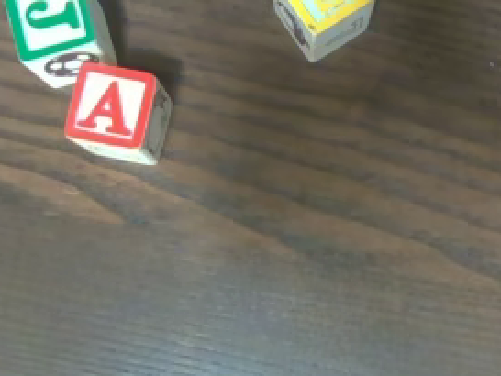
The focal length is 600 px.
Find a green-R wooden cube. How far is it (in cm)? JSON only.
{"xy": [54, 4], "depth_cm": 22.6}
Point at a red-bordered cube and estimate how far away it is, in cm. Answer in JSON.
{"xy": [122, 105], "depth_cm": 22.3}
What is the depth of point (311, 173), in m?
0.25
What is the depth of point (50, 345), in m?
0.25
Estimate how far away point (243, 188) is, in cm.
25.2
